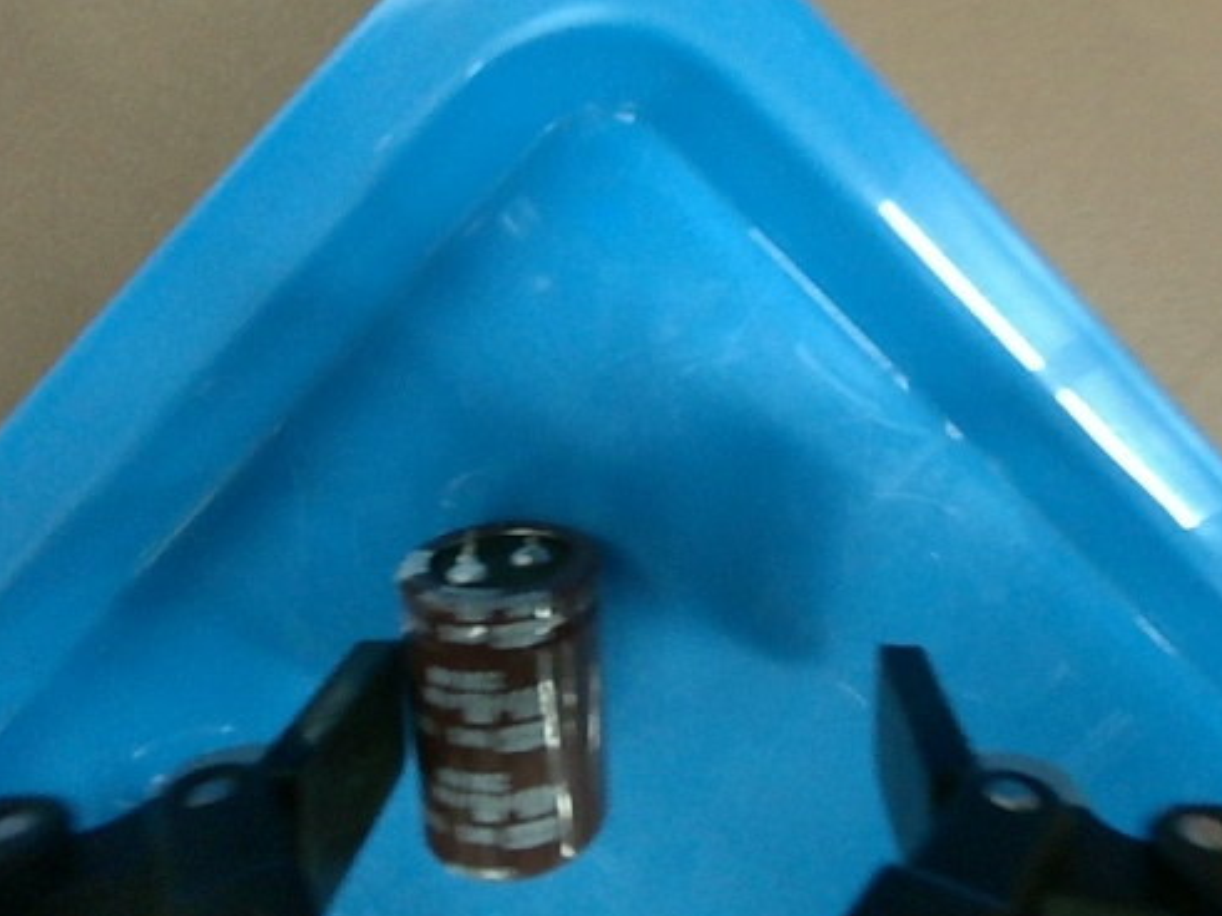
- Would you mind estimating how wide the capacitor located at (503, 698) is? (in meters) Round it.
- 0.03 meters
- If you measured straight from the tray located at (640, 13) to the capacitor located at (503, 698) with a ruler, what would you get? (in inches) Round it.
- 4 inches
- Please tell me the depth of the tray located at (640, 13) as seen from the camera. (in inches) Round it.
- 5 inches
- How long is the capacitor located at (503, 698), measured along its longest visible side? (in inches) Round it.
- 2 inches
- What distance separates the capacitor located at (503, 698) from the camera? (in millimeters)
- 129 millimeters
